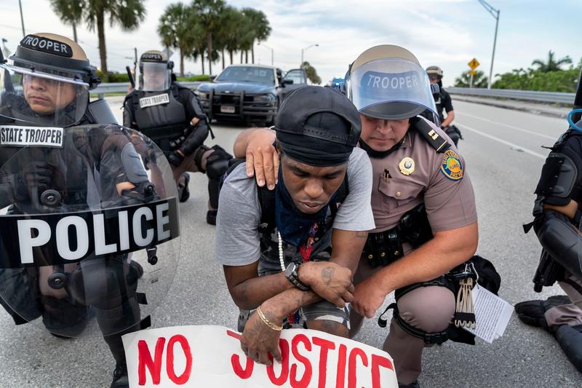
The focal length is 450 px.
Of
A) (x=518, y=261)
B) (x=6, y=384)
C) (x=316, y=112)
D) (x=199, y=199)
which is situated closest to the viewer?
(x=316, y=112)

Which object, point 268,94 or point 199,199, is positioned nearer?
point 199,199

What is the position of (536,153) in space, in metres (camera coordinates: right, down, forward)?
(4.78, -0.79, 8.80)

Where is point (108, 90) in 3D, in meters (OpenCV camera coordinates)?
(-5.14, -2.91, 12.76)

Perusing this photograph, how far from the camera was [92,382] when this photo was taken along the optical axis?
2141 mm

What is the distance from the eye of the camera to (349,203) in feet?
5.82

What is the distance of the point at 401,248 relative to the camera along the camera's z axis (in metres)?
2.12

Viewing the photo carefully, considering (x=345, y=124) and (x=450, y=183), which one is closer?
(x=345, y=124)

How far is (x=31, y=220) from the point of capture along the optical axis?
4.76 feet

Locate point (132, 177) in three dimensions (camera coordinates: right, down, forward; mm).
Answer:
(-601, -61, 1717)

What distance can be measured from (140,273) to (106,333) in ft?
0.96

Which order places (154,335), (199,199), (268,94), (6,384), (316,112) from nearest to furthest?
(316,112) → (154,335) → (6,384) → (199,199) → (268,94)

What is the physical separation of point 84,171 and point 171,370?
784mm

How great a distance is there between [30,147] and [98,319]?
71cm

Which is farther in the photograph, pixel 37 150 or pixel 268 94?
pixel 268 94

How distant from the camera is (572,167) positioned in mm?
2053

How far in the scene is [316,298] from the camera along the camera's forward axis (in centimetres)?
169

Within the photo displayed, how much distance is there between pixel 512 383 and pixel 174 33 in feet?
185

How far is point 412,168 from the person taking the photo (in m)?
1.96

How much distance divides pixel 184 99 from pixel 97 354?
10.2 ft

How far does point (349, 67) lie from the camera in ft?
7.16

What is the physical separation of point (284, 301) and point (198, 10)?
2260 inches

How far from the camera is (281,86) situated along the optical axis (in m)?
11.8
